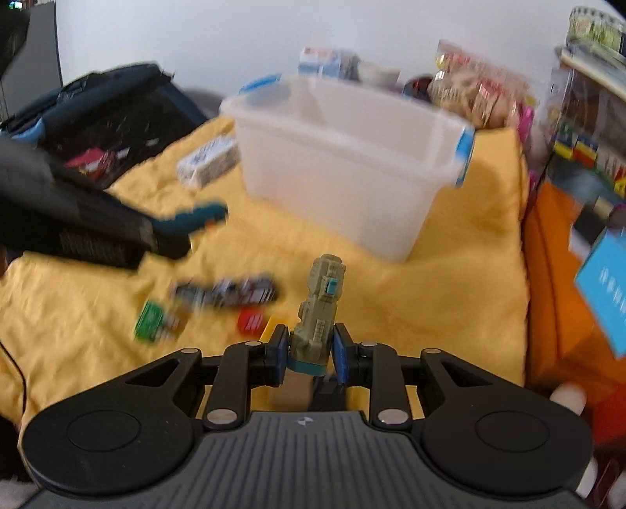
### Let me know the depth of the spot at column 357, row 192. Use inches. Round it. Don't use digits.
Eleven inches.

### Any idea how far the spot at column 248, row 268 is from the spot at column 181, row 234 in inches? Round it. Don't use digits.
Five inches.

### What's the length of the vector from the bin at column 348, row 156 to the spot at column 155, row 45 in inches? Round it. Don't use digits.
Forty-nine inches.

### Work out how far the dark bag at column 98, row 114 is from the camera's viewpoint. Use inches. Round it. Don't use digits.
Seventeen inches.

